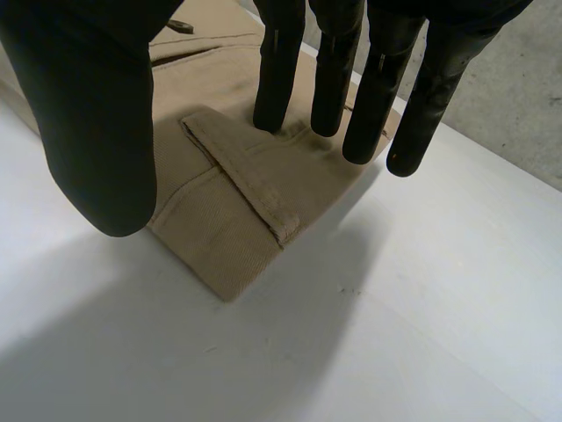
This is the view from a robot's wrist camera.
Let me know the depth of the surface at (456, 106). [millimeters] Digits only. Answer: 582
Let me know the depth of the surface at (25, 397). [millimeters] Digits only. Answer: 76
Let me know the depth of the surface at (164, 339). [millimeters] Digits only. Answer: 98
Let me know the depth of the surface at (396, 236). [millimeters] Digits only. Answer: 198
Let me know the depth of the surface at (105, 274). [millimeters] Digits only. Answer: 104
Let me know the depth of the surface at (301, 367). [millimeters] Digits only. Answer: 108
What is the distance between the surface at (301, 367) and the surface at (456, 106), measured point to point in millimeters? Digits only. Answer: 601
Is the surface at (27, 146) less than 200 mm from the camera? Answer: yes
